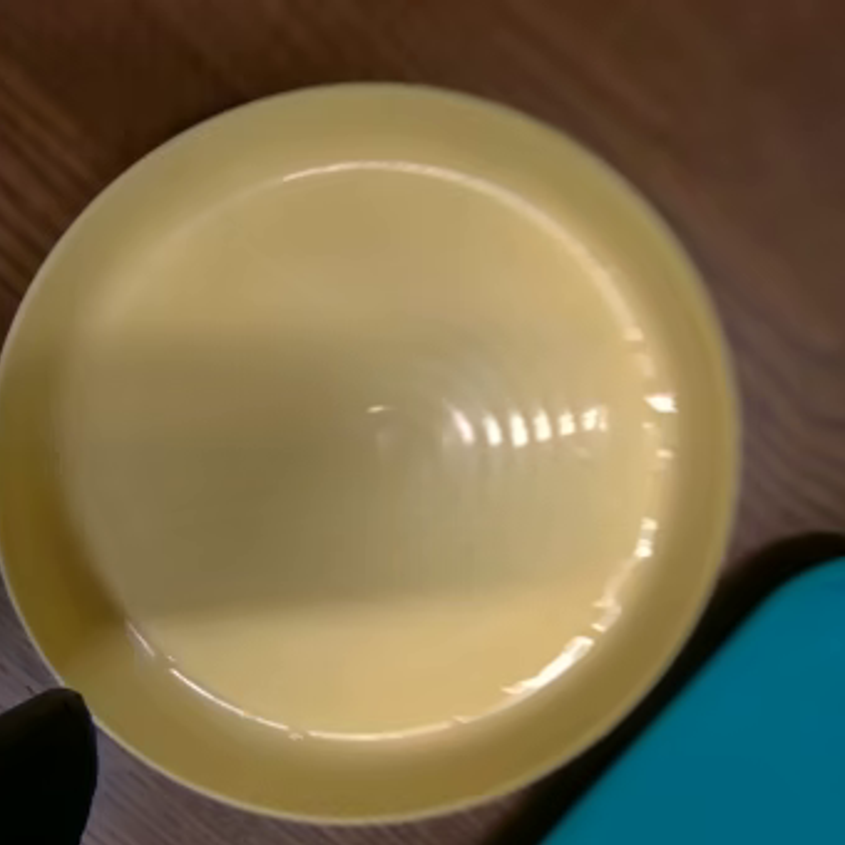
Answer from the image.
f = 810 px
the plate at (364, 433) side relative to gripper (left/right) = Left
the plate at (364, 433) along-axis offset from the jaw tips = 13.2 cm
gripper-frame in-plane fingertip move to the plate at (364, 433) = Left by 3.3 cm, then down by 2.2 cm
